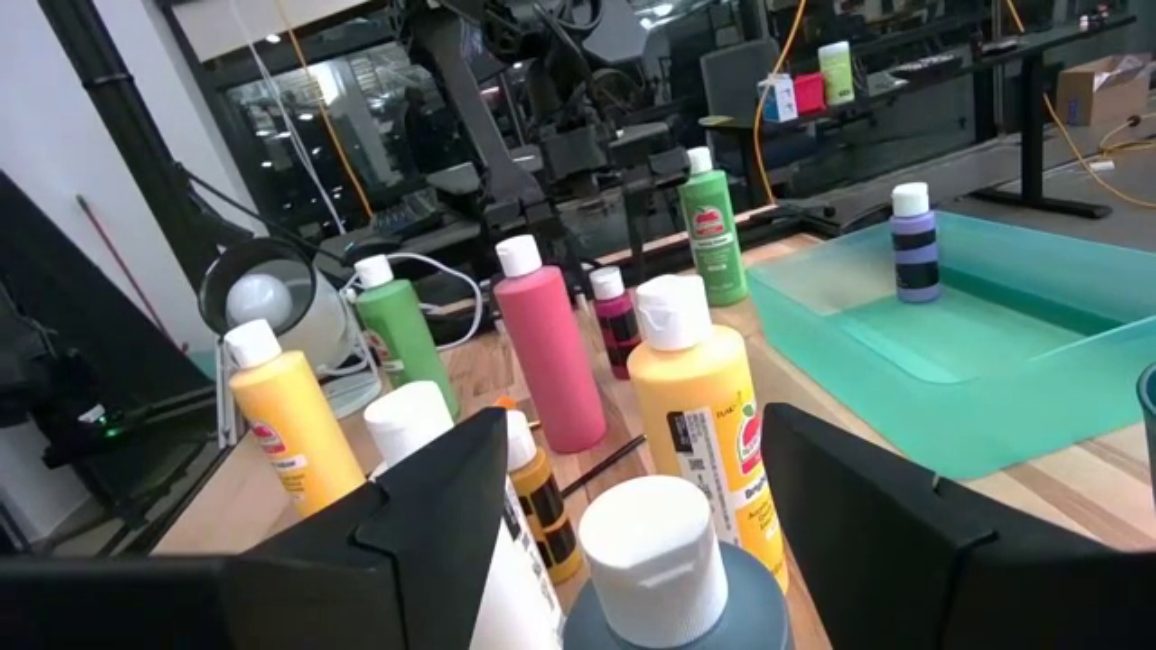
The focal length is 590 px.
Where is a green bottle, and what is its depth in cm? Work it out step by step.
Pixel: (391, 316)
Edges: (375, 351), (429, 330)
Size in the image = sqrt((429 - 375)^2 + (351 - 330)^2) = 58 px
Actual size: about 4.9 cm
Distance = focal length * actual size / size in the image = 590 * 4.9 / 58 = 49.8 cm
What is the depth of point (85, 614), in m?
0.035
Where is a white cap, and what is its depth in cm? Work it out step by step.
Pixel: (647, 538)
Edges: (592, 577), (718, 547)
Size in the image = sqrt((718 - 592)^2 + (577 - 547)^2) = 130 px
Actual size: about 2.8 cm
Distance = focal length * actual size / size in the image = 590 * 2.8 / 130 = 12.7 cm
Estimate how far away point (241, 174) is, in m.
3.668
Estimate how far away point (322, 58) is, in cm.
357.9
